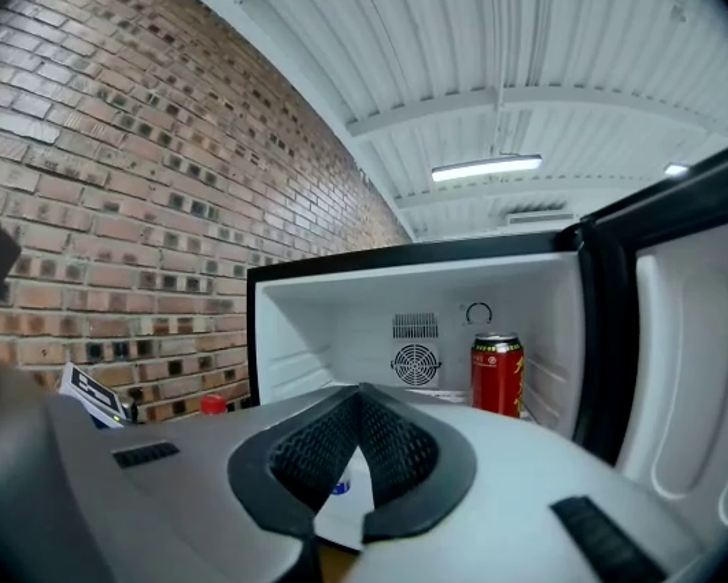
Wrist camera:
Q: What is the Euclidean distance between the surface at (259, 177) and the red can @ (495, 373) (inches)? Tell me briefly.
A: Measured point to point, the surface at (259, 177) and the red can @ (495, 373) are 37.3 inches apart.
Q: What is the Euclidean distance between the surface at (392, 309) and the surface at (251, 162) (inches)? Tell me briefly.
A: Measured point to point, the surface at (392, 309) and the surface at (251, 162) are 30.9 inches apart.
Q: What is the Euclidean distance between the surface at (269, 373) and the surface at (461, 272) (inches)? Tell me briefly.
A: Measured point to point, the surface at (269, 373) and the surface at (461, 272) are 11.0 inches apart.
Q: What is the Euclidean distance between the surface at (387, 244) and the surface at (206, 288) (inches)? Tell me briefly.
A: Measured point to point, the surface at (387, 244) and the surface at (206, 288) are 73.6 inches apart.
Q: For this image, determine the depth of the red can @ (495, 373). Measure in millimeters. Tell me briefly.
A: The red can @ (495, 373) sits 203 millimeters from the camera.
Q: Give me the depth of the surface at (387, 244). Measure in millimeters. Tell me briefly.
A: The distance between the lens and the surface at (387, 244) is 2194 millimeters.
